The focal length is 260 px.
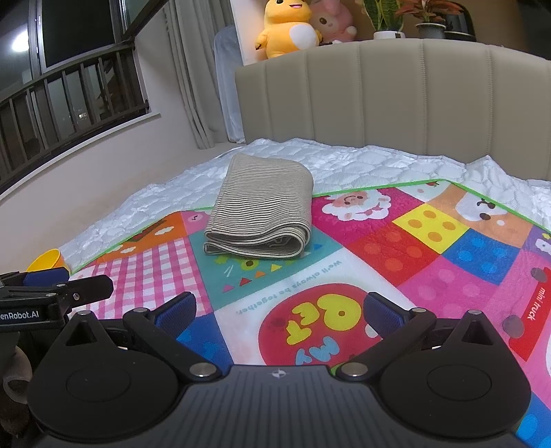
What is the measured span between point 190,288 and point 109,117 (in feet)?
4.880

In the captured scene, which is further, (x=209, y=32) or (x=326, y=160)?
(x=209, y=32)

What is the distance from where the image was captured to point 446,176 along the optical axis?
18.52 inches

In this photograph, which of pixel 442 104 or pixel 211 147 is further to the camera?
pixel 211 147

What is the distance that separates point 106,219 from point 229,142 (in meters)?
1.197

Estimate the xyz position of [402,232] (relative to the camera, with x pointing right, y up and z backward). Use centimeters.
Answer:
(17.7, 0.3, -34.2)

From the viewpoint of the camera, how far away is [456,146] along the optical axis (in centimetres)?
51.2

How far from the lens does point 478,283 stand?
232 mm

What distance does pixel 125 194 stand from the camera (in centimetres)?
134.2

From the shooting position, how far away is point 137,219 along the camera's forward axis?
56.6cm

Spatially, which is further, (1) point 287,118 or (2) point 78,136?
(2) point 78,136

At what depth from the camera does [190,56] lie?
1.303 metres

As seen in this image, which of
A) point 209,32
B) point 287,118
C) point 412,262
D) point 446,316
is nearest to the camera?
point 446,316

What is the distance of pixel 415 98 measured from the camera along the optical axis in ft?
1.729

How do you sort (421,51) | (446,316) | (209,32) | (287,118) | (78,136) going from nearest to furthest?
(446,316) → (421,51) → (287,118) → (78,136) → (209,32)

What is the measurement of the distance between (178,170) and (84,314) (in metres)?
1.499

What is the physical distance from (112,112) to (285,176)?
1.493 m

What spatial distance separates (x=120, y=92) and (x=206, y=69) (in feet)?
1.929

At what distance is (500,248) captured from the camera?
0.261m

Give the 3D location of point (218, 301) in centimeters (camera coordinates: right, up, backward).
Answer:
(-7.5, -8.2, -30.2)

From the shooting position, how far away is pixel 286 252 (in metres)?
0.346

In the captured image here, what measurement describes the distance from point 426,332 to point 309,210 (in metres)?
0.300

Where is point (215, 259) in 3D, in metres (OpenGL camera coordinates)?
(-0.096, -0.038, -0.374)
